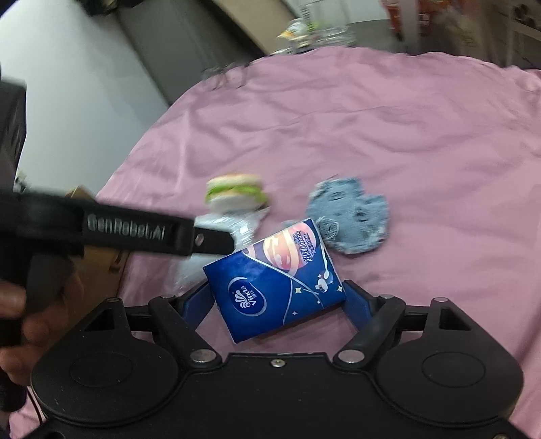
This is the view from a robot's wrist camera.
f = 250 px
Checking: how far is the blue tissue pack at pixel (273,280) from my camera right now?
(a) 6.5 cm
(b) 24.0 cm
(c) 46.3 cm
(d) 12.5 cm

(d) 12.5 cm

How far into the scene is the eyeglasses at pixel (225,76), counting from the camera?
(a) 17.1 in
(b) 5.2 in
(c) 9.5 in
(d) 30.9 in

(a) 17.1 in

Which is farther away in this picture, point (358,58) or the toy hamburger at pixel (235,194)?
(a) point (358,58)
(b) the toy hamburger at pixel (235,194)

(a) point (358,58)

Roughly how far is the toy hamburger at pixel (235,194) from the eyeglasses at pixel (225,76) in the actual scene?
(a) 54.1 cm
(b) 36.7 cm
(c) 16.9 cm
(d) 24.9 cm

(b) 36.7 cm

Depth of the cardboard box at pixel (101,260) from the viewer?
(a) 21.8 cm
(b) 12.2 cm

(a) 21.8 cm

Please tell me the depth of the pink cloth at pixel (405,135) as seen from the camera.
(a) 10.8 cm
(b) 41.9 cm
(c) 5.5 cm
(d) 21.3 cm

(d) 21.3 cm

